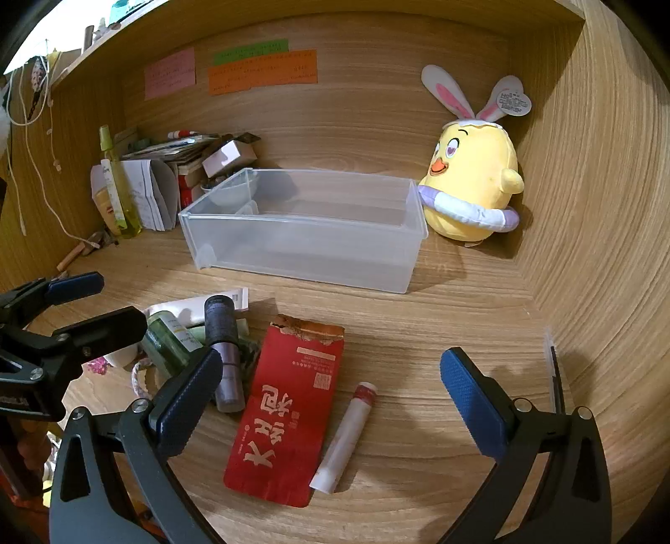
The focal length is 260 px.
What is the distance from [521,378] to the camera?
17.2 centimetres

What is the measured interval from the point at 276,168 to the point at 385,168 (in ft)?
0.650

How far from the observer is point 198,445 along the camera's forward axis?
0.451 ft

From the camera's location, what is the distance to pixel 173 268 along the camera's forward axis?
30.0cm

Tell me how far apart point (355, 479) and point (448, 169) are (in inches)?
13.05

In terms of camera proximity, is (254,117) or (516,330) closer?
(516,330)

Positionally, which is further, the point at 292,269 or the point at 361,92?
the point at 361,92

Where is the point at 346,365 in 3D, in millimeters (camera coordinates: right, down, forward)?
(12, 71, 199)

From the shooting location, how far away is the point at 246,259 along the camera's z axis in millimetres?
274

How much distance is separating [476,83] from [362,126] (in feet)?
0.708

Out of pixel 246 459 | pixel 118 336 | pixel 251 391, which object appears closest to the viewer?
pixel 118 336

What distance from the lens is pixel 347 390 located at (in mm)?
181

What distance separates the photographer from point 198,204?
27.1 centimetres

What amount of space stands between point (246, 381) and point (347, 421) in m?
0.076

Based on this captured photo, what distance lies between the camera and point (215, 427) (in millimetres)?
151

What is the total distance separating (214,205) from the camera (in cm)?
30.2

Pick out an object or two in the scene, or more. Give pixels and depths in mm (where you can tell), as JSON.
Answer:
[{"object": "red packet", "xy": [293, 402], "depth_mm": 154}, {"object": "clear plastic bin", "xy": [306, 234]}, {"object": "white stick", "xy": [348, 435], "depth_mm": 142}, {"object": "yellow chick plush", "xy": [473, 184], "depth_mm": 258}, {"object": "wooden worktop", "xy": [440, 318], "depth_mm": 235}]

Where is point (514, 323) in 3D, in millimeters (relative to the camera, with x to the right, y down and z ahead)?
(197, 50, 223)
